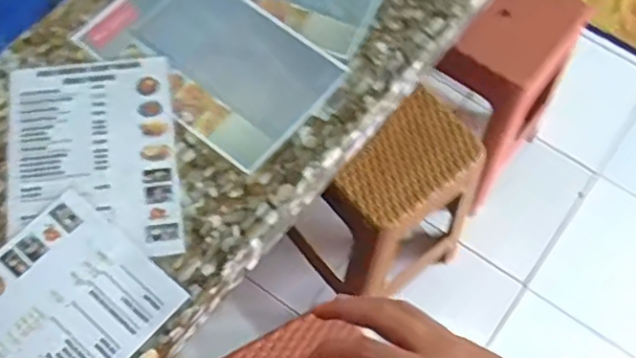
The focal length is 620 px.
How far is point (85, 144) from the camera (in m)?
0.80
